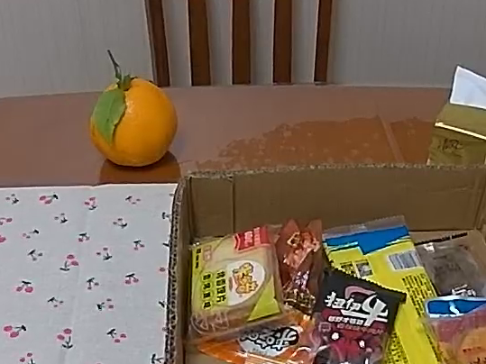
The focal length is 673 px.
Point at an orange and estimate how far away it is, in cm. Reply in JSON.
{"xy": [133, 122], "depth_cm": 58.1}
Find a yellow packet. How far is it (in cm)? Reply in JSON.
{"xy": [402, 337], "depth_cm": 41.4}
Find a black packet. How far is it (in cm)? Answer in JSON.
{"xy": [353, 320], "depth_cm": 40.6}
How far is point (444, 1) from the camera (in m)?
1.250
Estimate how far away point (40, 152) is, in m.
0.650
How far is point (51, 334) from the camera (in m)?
0.474
